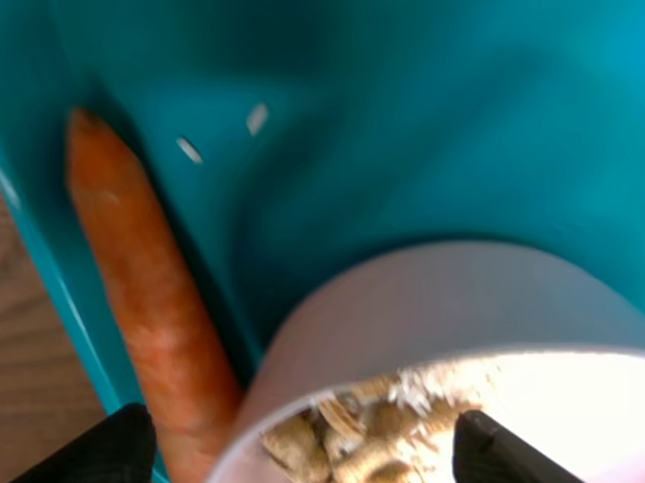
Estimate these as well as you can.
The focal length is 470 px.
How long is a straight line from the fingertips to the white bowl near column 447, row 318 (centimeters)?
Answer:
Estimated at 3.6 centimeters.
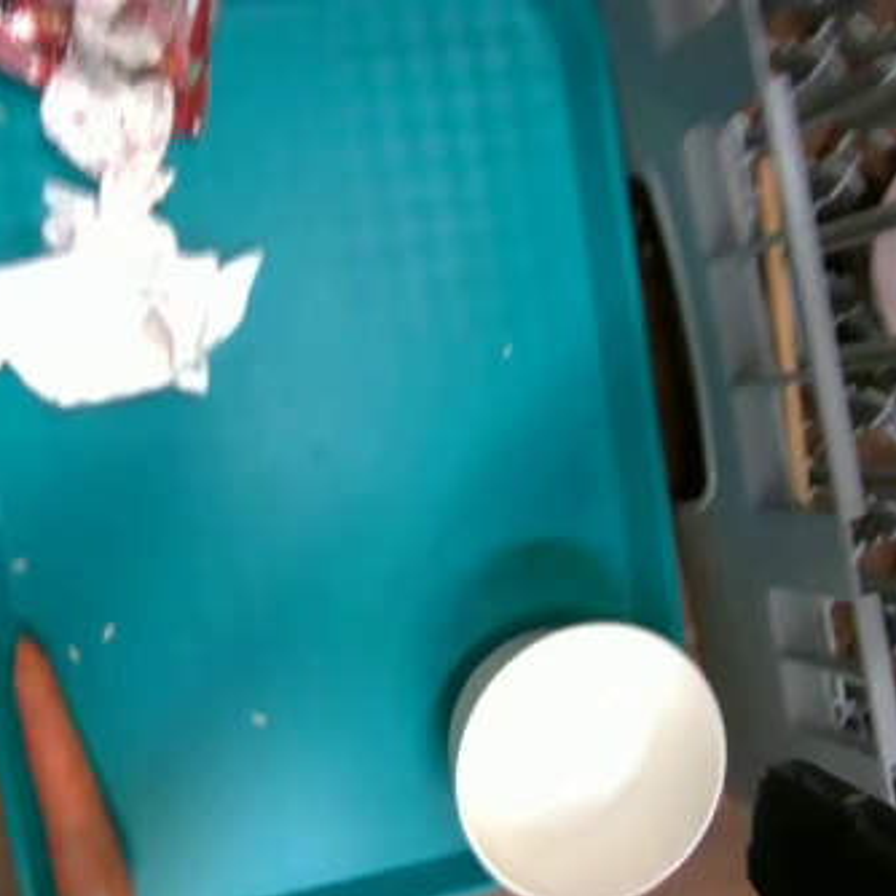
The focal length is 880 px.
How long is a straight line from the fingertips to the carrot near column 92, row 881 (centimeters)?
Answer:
Estimated at 29.4 centimeters.
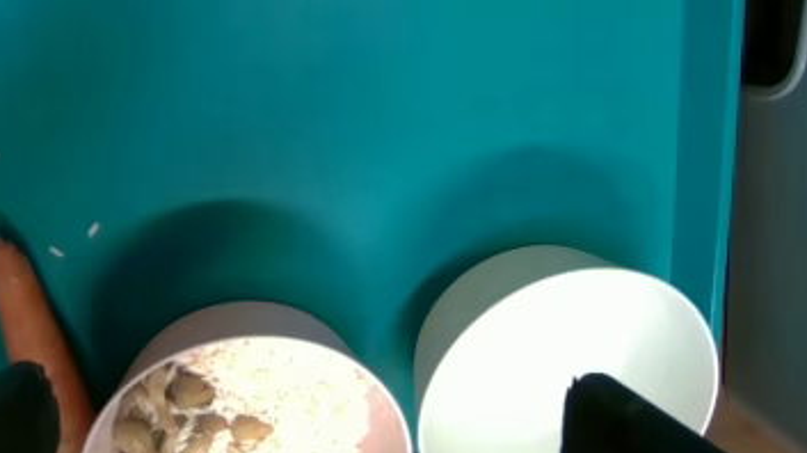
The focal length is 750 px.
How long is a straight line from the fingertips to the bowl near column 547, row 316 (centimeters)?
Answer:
Estimated at 22.4 centimeters.
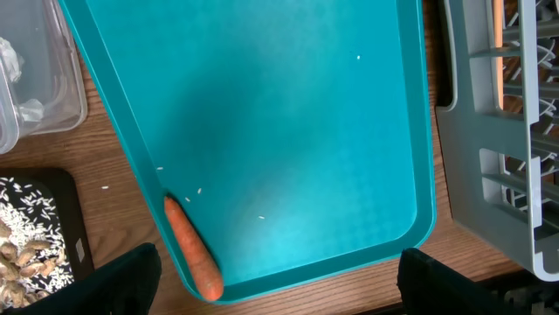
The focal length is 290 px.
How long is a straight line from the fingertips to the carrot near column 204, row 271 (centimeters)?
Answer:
Estimated at 24.3 centimeters.
